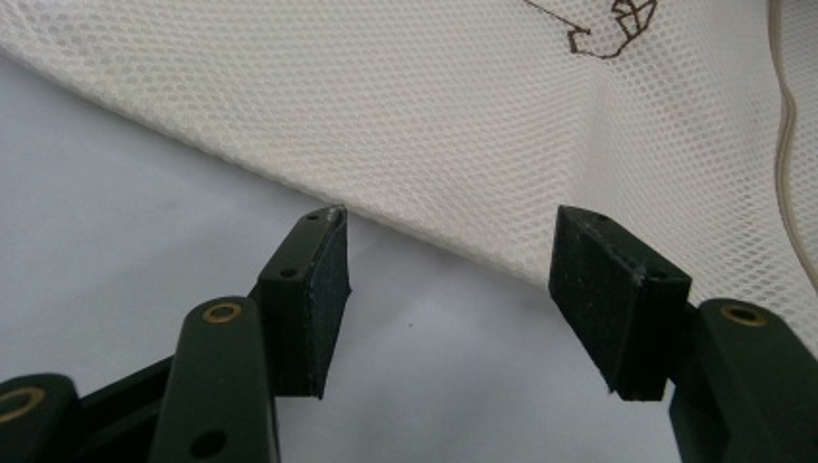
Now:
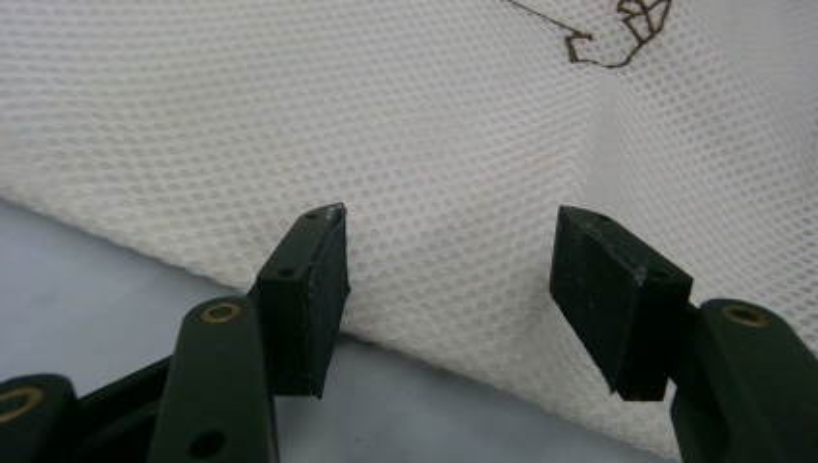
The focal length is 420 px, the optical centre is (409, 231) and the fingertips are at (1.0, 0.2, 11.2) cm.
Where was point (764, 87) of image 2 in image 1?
[723, 80]
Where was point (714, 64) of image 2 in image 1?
[687, 58]
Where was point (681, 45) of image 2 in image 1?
[662, 41]
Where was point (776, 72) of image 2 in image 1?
[733, 68]
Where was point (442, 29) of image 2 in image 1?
[454, 20]
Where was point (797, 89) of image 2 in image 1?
[745, 87]
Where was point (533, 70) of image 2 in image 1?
[539, 56]
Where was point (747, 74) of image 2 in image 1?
[711, 68]
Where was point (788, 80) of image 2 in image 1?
[738, 79]
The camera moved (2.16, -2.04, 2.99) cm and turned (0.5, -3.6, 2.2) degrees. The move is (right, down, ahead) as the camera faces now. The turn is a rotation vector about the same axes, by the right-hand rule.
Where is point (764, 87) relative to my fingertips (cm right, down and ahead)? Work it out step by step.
Same point in image 1: (723, 80)
Lens distortion: small, but there's too little parallax to triangulate reliably
Depth ~ 17.2 cm
Right of the camera ~ 14.7 cm
Down from the camera ~ -6.0 cm
Offset = (right, down, depth) - fingertips = (14.7, -6.0, 17.2) - (1.0, 0.2, 11.2) = (13.7, -6.2, 6.0) cm
Would the fingertips close on that exact spot? no
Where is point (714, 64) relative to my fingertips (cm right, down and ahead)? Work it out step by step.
Same point in image 1: (687, 58)
Lens distortion: small, but there's too little parallax to triangulate reliably
Depth ~ 16.9 cm
Right of the camera ~ 12.4 cm
Down from the camera ~ -6.8 cm
Offset = (right, down, depth) - fingertips = (12.4, -6.8, 16.9) - (1.0, 0.2, 11.2) = (11.4, -7.0, 5.7) cm
Would the fingertips close on that exact spot? no
